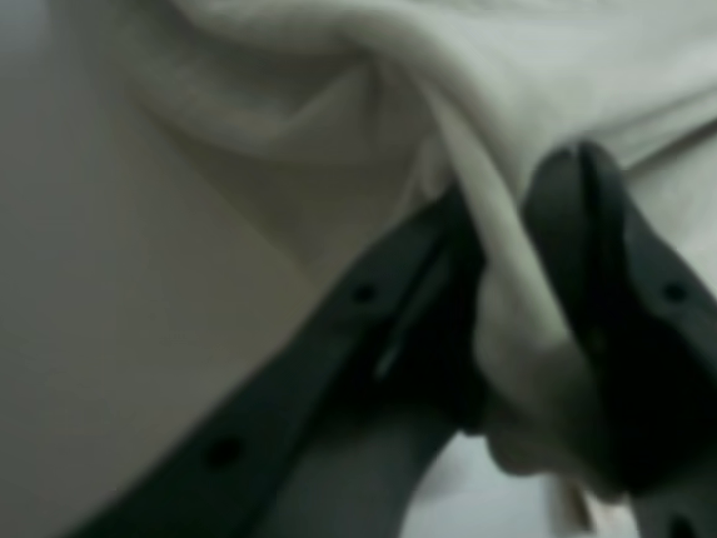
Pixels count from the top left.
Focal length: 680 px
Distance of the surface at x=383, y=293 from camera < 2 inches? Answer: no
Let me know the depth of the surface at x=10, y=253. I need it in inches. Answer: I'd estimate 9.1 inches.
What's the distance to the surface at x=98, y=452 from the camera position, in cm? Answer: Estimated at 22.2 centimetres.
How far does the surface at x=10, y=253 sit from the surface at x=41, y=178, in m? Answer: That's roughly 0.025 metres.
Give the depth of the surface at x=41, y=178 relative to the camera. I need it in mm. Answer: The surface at x=41, y=178 sits about 238 millimetres away.
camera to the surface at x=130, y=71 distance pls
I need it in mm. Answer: About 239 millimetres from the camera.
